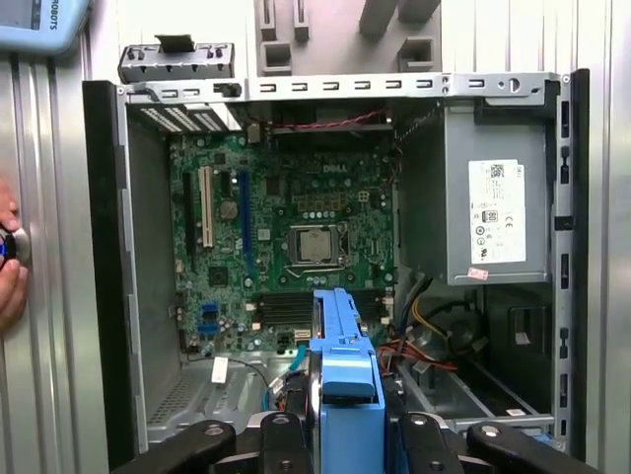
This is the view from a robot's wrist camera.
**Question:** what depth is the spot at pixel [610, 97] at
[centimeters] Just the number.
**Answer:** 45.0

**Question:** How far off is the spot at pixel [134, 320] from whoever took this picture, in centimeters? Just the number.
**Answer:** 28.2

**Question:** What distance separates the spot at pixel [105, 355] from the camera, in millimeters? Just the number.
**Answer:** 278

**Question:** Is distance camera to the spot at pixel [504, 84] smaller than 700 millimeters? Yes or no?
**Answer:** Yes.

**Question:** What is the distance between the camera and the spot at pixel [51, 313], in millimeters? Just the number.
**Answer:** 450

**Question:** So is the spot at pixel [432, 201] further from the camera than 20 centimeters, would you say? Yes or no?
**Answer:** Yes.

